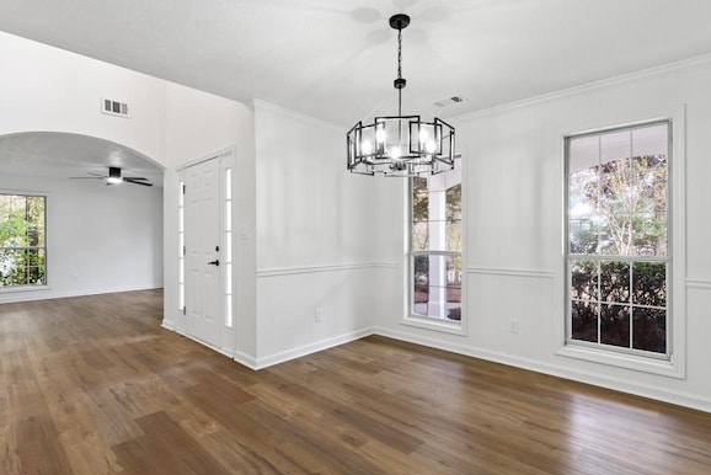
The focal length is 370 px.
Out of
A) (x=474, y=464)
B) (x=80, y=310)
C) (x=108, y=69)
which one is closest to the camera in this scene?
(x=474, y=464)

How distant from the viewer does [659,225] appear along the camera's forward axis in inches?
119

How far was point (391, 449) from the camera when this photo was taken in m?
2.18

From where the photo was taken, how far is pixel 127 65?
2802mm

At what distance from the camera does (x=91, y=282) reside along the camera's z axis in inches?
331

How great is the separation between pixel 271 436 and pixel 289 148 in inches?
108

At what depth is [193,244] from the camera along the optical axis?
181 inches

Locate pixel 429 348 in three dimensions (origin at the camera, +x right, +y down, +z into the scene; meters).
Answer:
(0.84, 1.27, 4.17)

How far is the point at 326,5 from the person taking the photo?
83.1 inches

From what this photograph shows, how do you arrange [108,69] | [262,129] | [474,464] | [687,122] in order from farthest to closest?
[108,69] > [262,129] > [687,122] > [474,464]

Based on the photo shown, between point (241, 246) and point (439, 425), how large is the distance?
2.48 m

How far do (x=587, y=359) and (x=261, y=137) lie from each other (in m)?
3.64

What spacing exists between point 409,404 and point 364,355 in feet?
3.99

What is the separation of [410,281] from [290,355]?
170 centimetres

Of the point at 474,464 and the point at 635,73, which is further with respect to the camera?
the point at 635,73

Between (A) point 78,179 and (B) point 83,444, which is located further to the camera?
(A) point 78,179

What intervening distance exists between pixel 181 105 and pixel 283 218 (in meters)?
2.33

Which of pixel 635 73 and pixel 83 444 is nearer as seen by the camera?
pixel 83 444

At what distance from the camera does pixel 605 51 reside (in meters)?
2.67

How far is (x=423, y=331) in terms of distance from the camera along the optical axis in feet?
14.2

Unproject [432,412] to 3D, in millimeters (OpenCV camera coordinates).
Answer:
(556, 1272, 2650)

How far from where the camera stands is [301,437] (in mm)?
2325

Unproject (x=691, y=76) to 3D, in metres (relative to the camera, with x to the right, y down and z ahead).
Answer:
(2.53, -1.20, 2.80)
